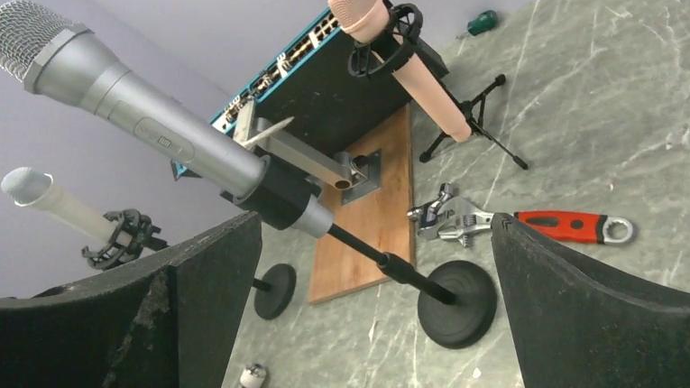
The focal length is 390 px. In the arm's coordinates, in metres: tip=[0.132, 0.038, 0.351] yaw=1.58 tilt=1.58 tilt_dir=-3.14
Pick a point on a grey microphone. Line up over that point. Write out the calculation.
Grey microphone: pixel (67, 68)
Where the gripper would land: (627, 383)
Error right in the image: about -0.135 m
Error up in the image: about 0.100 m
Image right, in the arm's axes = (cos(yaw), sin(yaw)) = (cos(1.58), sin(1.58)) = (-0.009, 1.000)
Image up, in the arm's axes = (-sin(yaw), cos(yaw)) = (-1.000, -0.009)
Move = error right * image right + error up * image up = -0.135 * (-0.009, 1.000) + 0.100 * (-1.000, -0.009) = (-0.099, -0.136) m
Goal = tip + move = (0.132, 0.038) + (-0.099, -0.136) = (0.033, -0.098) m
Distance to move = sqrt((-0.099)^2 + (-0.136)^2) = 0.168 m
Lined up before the move (within 0.02 m)? 0.168 >= 0.02, so no
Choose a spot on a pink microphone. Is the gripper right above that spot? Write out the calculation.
Pink microphone: pixel (356, 2)
Where the gripper would land: (627, 383)
Error right in the image: about -0.051 m
Error up in the image: about 0.271 m
Image right, in the arm's axes = (cos(yaw), sin(yaw)) = (cos(1.58), sin(1.58)) = (-0.009, 1.000)
Image up, in the arm's axes = (-sin(yaw), cos(yaw)) = (-1.000, -0.009)
Move = error right * image right + error up * image up = -0.051 * (-0.009, 1.000) + 0.271 * (-1.000, -0.009) = (-0.271, -0.053) m
Goal = tip + move = (0.132, 0.038) + (-0.271, -0.053) = (-0.139, -0.015) m
Distance to move = sqrt((-0.271)^2 + (-0.053)^2) = 0.276 m
Lined up (within 0.02 m)? 0.276 >= 0.02, so no
